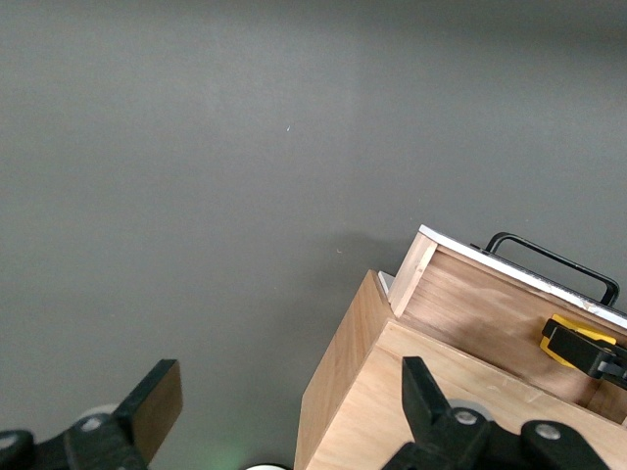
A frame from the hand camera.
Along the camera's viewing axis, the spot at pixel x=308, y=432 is 52 cm out.
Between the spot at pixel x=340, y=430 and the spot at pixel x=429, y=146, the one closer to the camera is the spot at pixel x=340, y=430.
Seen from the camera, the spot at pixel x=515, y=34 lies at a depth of 54 cm.
